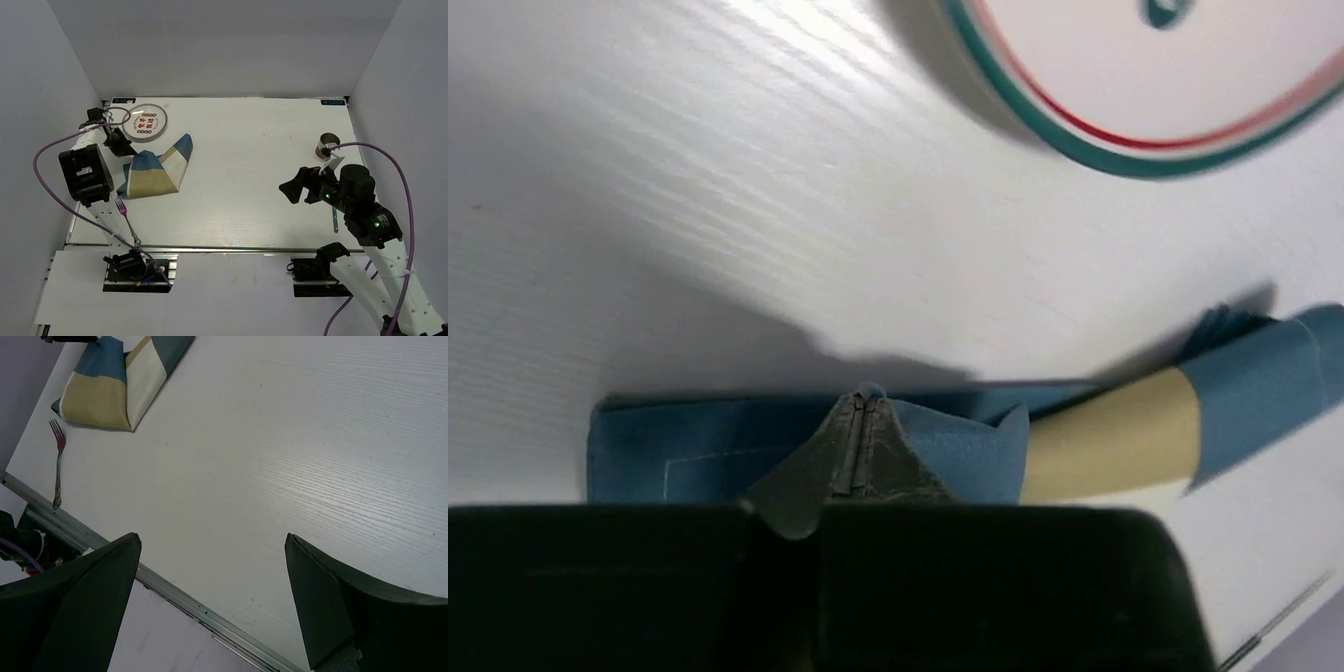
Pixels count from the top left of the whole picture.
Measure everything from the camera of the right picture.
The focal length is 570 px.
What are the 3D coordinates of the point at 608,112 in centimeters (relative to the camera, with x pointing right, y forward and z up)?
(-6.0, 11.8, 4.6)

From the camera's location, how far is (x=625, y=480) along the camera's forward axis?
15.7 centimetres

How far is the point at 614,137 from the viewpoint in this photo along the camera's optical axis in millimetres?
121

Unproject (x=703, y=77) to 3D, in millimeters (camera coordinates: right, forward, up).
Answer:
(-41, 122, 55)

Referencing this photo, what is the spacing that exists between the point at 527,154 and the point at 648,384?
65 millimetres

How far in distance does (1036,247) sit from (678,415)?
0.400ft

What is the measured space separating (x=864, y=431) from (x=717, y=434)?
70 millimetres

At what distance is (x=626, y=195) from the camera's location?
0.419 feet

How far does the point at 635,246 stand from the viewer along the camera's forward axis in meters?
0.134

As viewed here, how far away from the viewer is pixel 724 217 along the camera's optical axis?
0.140 m

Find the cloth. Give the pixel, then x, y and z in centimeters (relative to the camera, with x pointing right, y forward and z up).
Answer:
[681, 444], at (-6.1, 16.1, -3.1)

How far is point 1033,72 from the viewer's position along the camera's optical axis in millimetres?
154

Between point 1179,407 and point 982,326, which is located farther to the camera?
point 1179,407

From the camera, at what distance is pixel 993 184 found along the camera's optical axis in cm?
16.8

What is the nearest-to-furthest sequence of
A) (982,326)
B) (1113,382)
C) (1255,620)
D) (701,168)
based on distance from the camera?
(701,168), (982,326), (1113,382), (1255,620)

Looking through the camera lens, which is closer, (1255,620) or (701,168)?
(701,168)

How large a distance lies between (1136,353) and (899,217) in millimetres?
140

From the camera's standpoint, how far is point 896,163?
0.498 ft
